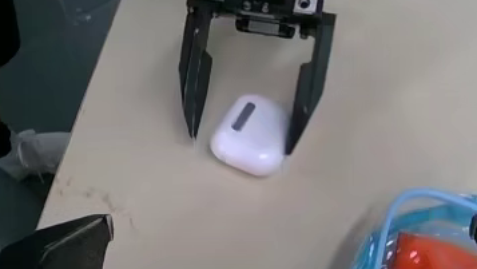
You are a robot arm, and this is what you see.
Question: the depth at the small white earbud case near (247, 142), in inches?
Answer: 11.9

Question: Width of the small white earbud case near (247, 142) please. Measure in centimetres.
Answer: 3.9

